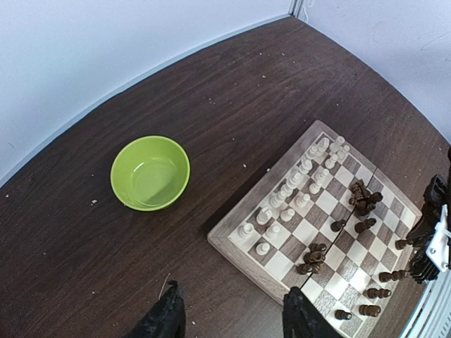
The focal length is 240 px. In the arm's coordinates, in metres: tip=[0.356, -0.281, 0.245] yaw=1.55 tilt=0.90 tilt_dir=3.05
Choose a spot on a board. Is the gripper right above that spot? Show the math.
Board: pixel (356, 257)
Going straight down, the gripper lands at: (219, 291)
Offset right in the image: about 0.201 m
Offset up in the image: about 0.037 m
Image right, in the arm's axes = (cos(yaw), sin(yaw)) = (cos(1.55), sin(1.55)) = (0.021, 1.000)
Image up, in the arm's axes = (-sin(yaw), cos(yaw)) = (-1.000, 0.021)
Move = offset right * image right + offset up * image up = 0.201 * (0.021, 1.000) + 0.037 * (-1.000, 0.021) = (-0.033, 0.202) m
New position = tip + move = (0.356, -0.281) + (-0.033, 0.202) = (0.323, -0.079) m
Length of the move = sqrt((-0.033)^2 + 0.202^2) = 0.205 m
Lined up (within 0.02 m)? 0.205 >= 0.02, so no
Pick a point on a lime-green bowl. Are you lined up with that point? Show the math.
Lime-green bowl: pixel (151, 168)
Going straight down, the gripper lands at: (219, 291)
Offset right in the image: about -0.111 m
Offset up in the image: about 0.175 m
Image right, in the arm's axes = (cos(yaw), sin(yaw)) = (cos(1.55), sin(1.55)) = (0.021, 1.000)
Image up, in the arm's axes = (-sin(yaw), cos(yaw)) = (-1.000, 0.021)
Move = offset right * image right + offset up * image up = -0.111 * (0.021, 1.000) + 0.175 * (-1.000, 0.021) = (-0.177, -0.107) m
New position = tip + move = (0.356, -0.281) + (-0.177, -0.107) = (0.179, -0.388) m
Length of the move = sqrt((-0.177)^2 + (-0.107)^2) = 0.207 m
Lined up (within 0.02 m)? 0.207 >= 0.02, so no
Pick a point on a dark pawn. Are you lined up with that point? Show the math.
Dark pawn: pixel (373, 293)
Going straight down, the gripper lands at: (219, 291)
Offset right in the image: about 0.223 m
Offset up in the image: about -0.022 m
Image right, in the arm's axes = (cos(yaw), sin(yaw)) = (cos(1.55), sin(1.55)) = (0.021, 1.000)
Image up, in the arm's axes = (-sin(yaw), cos(yaw)) = (-1.000, 0.021)
Move = offset right * image right + offset up * image up = 0.223 * (0.021, 1.000) + (-0.022) * (-1.000, 0.021) = (0.027, 0.223) m
New position = tip + move = (0.356, -0.281) + (0.027, 0.223) = (0.383, -0.058) m
Length of the move = sqrt(0.027^2 + 0.223^2) = 0.225 m
Lined up (within 0.02 m)? 0.225 >= 0.02, so no
